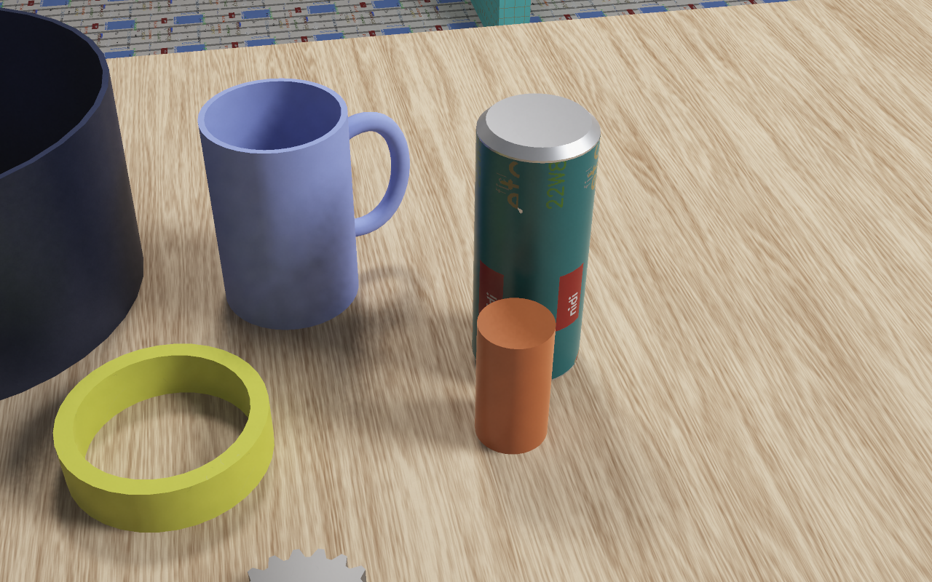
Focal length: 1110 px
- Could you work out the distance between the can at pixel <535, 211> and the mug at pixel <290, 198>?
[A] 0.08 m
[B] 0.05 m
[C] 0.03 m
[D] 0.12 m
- [D]
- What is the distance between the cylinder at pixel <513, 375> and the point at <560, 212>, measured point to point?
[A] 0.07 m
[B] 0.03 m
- [A]
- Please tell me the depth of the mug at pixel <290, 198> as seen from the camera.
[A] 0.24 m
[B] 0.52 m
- [B]
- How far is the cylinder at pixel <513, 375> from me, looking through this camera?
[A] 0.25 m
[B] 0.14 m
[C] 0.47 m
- [C]
